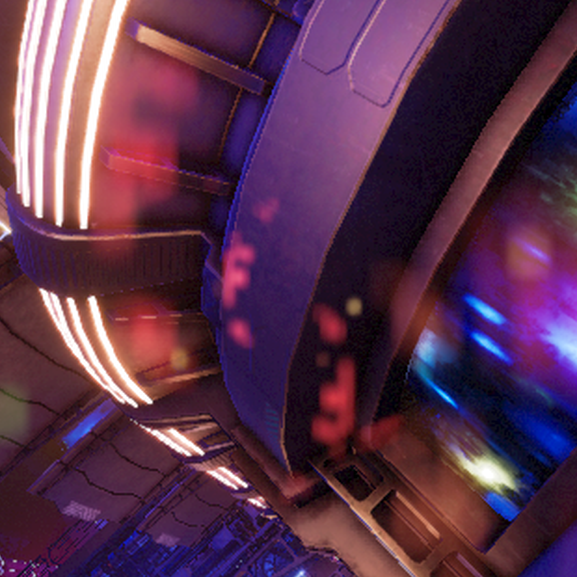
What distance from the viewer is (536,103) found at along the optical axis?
2.73m

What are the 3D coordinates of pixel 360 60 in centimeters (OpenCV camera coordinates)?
(31, -97, 266)

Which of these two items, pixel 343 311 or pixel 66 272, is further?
pixel 66 272

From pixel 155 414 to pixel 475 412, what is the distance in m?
3.26

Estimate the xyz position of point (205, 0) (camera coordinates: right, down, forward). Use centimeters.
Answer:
(-47, -160, 347)

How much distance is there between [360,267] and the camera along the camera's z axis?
305 centimetres

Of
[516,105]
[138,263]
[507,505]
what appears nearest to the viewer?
[516,105]

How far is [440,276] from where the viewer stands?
3168 mm

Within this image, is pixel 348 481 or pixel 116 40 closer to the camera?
pixel 116 40

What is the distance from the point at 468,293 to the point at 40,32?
2790 millimetres

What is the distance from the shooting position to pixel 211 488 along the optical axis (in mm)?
17629

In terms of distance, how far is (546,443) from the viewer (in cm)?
309

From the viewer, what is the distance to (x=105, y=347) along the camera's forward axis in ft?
15.7

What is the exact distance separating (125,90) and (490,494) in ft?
11.0

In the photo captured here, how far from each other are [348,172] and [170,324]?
262 centimetres

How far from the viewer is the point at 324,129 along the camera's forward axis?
9.25 feet

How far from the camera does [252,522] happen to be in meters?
28.9

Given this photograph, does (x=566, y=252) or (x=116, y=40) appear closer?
(x=566, y=252)

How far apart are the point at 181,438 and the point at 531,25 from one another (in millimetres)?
5204

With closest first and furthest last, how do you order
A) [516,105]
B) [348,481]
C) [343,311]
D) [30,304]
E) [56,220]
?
[516,105] → [343,311] → [56,220] → [348,481] → [30,304]

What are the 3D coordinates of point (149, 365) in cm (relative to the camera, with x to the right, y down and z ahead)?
(-123, 70, 520)

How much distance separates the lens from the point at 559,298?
2873 mm

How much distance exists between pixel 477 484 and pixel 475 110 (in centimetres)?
238
